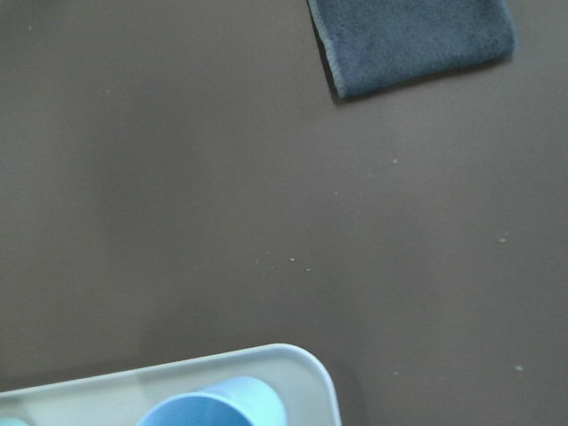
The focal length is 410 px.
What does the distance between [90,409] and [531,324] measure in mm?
295

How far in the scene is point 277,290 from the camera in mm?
278

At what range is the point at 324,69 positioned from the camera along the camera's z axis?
0.298 m

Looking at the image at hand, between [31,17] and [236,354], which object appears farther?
[31,17]

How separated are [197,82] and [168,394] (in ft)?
0.745

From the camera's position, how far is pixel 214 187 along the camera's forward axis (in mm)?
299

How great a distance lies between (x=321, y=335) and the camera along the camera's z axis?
0.879ft

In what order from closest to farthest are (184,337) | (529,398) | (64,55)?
(529,398) < (184,337) < (64,55)

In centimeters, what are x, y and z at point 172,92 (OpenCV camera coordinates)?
(-8.7, -9.2, 31.8)

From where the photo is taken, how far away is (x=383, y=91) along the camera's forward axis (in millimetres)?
288

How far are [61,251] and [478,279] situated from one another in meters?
0.297

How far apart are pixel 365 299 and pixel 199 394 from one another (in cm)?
11.9

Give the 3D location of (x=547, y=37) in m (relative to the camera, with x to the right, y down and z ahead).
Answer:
(0.176, -0.117, 0.273)

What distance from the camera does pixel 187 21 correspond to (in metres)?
0.327

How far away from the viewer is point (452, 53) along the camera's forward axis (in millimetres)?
273

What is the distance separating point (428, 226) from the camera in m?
0.267

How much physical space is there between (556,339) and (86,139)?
35.5 centimetres

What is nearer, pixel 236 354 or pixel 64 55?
pixel 236 354

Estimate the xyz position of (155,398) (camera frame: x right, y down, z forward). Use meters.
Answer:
(-0.088, 0.127, 0.278)

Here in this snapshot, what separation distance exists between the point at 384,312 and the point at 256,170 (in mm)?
131

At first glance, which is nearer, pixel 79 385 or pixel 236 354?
pixel 236 354

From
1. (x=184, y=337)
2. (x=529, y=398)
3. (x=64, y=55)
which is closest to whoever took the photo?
(x=529, y=398)

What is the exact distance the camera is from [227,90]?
0.310 metres
